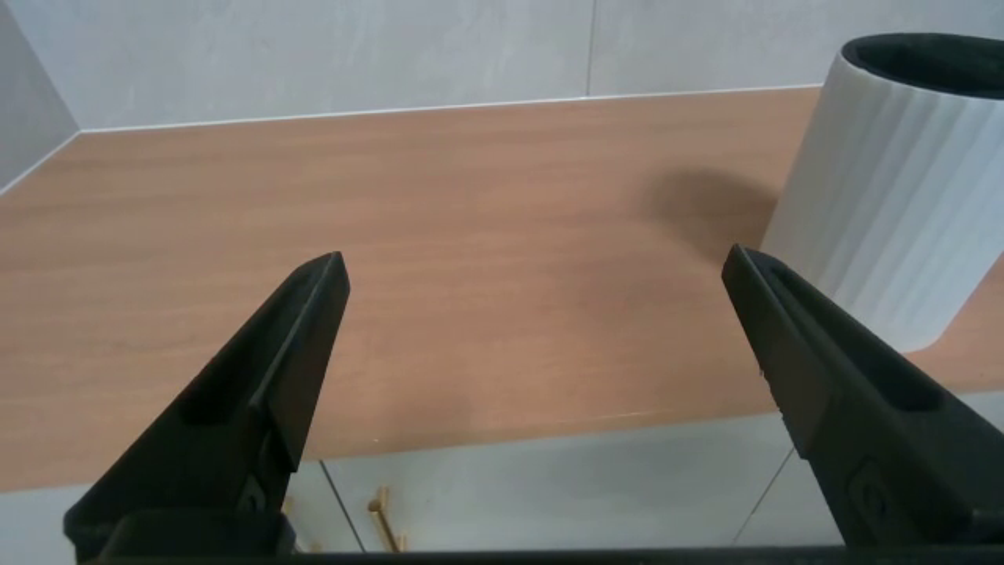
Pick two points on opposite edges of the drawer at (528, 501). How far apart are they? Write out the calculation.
Actual size: about 38.4 cm
Endpoints: (351, 520), (771, 477)
Apparent size = sqrt((771 - 351)^2 + (520 - 477)^2) = 422 px
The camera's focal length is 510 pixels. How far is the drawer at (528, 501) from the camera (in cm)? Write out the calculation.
Distance from the camera = focal length * actual size / apparent size = 510 * 38.4 / 422 = 46.4 cm
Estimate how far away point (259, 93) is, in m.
0.754
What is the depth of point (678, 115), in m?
0.778
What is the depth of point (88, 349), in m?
0.418
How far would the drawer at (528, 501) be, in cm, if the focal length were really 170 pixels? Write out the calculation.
Distance from the camera = focal length * actual size / apparent size = 170 * 38.4 / 422 = 15.5 cm
